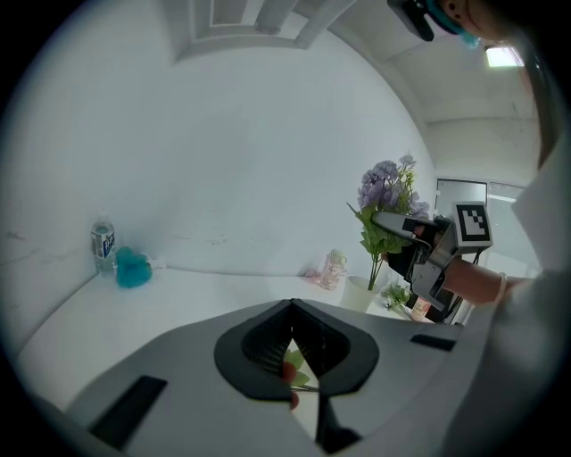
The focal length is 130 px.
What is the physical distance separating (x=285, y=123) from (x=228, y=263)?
2.023 ft

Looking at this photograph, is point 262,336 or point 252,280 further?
point 252,280

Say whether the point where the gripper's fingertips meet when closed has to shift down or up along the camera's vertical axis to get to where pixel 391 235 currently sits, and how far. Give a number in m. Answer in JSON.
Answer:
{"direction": "up", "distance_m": 0.046}

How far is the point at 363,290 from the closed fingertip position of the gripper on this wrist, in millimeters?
132

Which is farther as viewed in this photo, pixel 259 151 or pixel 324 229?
pixel 324 229

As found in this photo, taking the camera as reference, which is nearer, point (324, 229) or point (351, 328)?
point (351, 328)

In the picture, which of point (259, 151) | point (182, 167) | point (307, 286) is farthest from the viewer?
point (307, 286)

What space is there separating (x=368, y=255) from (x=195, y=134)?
1.165 metres

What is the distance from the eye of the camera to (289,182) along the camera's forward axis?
536mm

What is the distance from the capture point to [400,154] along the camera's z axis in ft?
2.852

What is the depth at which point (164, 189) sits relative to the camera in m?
0.354

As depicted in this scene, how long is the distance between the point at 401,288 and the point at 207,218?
0.838 meters

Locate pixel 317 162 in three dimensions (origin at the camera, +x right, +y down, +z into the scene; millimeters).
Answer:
(133, -312, 566)

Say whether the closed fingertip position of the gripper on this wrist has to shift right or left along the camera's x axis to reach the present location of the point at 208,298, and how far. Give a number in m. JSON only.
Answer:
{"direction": "left", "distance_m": 0.240}

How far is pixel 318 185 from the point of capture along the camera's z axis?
59.5 cm

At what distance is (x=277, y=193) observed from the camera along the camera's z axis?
524 mm

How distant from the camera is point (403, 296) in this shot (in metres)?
0.437

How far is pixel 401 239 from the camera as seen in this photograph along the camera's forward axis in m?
0.188

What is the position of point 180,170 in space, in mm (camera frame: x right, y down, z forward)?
(-364, -206, 364)

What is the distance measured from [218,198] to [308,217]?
15.08 inches

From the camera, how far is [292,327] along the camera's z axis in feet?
0.321

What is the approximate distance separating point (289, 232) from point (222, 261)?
299mm

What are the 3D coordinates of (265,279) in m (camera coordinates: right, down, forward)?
(-0.094, 0.207, 0.540)

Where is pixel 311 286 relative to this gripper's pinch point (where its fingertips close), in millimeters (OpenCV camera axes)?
(99, 198, 458)

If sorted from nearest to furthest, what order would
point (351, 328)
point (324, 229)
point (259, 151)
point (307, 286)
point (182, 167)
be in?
point (351, 328) < point (182, 167) < point (259, 151) < point (307, 286) < point (324, 229)

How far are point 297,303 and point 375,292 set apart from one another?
0.529 ft

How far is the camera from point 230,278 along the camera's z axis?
48.1cm
